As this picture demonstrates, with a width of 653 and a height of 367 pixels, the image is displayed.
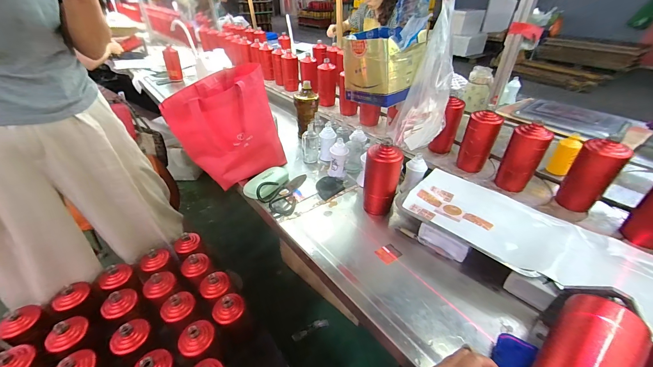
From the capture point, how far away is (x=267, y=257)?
1298 mm

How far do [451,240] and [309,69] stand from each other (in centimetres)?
101.6

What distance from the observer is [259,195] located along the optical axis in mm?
681

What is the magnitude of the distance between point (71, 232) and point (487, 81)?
1.524 metres

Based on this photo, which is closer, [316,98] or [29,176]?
[29,176]

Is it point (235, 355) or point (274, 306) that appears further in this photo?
point (274, 306)

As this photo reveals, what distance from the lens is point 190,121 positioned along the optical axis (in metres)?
0.671

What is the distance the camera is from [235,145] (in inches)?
28.99

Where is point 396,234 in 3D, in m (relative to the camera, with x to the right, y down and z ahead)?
(0.166, 0.121, 0.654)

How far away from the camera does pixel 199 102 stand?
0.647 meters

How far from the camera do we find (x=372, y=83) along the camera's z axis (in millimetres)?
598

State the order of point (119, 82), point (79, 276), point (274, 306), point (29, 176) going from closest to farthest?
point (29, 176), point (79, 276), point (274, 306), point (119, 82)

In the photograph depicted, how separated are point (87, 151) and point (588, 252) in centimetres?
111.6

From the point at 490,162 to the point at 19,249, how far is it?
51.57 inches

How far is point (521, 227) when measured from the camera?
0.605m

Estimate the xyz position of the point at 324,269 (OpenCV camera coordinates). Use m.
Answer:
(-0.004, 0.173, 0.554)

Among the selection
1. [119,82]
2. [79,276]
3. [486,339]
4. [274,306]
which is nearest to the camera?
[486,339]

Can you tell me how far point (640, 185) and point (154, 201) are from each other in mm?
1475

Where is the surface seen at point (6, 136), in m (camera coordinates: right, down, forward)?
(-0.637, -0.094, 0.547)

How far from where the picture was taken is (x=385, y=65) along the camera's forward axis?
1.819 feet

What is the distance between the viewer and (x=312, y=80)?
1.297m

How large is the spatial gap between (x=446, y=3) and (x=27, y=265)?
1137 millimetres

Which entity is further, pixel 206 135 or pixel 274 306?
pixel 274 306
